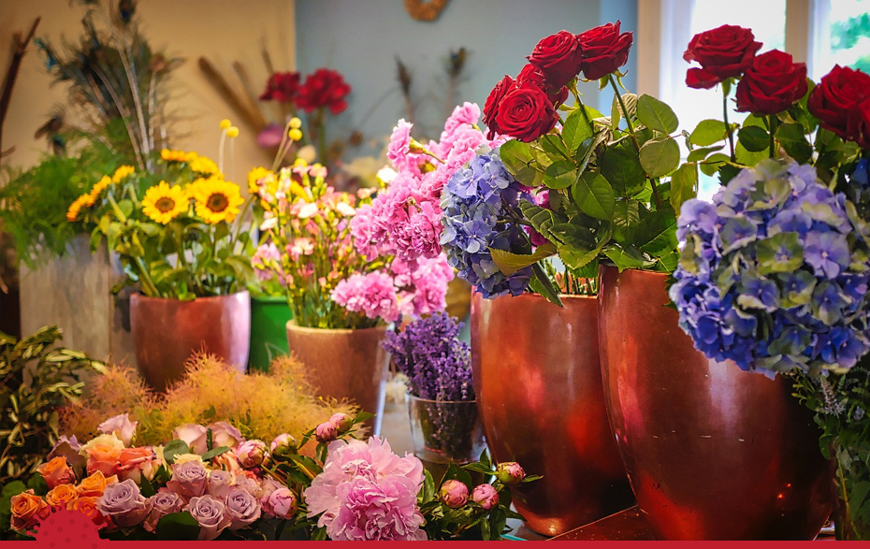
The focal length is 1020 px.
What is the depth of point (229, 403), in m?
1.479
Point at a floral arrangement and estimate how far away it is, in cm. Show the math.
Position in the image: (261, 488)
Opposite edges: (14, 496), (530, 481)
Span in the image = sqrt((530 - 14)**2 + (496 - 481)**2) = 516 px
Actual span ~ 61.3 cm
Distance from the camera = focal length * actual span / span in the image = 1020 * 61.3 / 516 = 121.2 cm
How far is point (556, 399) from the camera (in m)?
1.193
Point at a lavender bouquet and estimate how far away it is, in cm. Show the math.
Position in the image: (438, 389)
Opposite edges: (423, 318), (458, 462)
Span in the image = sqrt((458 - 423)**2 + (462 - 318)**2) = 148 px
Actual span ~ 21.5 cm
Distance from the camera = focal length * actual span / span in the image = 1020 * 21.5 / 148 = 148.2 cm
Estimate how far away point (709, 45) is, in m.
0.959
